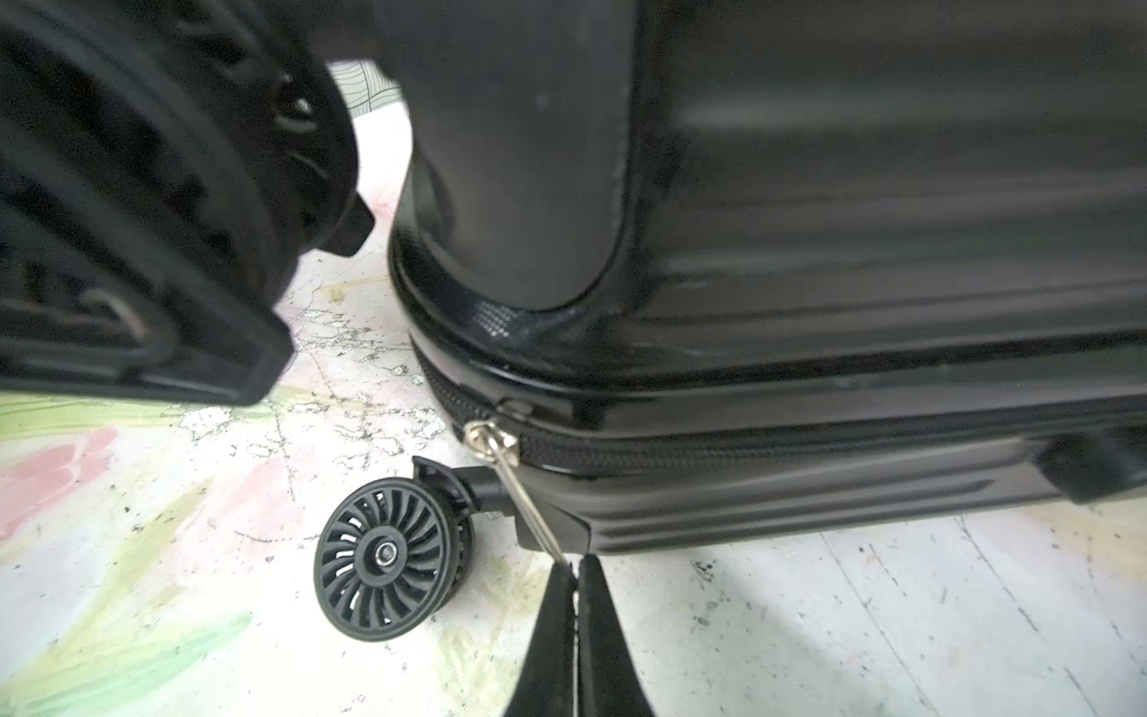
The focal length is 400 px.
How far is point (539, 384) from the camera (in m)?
0.083
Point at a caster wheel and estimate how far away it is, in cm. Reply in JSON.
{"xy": [392, 533], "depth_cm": 15.7}
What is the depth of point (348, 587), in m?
0.154
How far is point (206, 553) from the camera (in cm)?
19.1
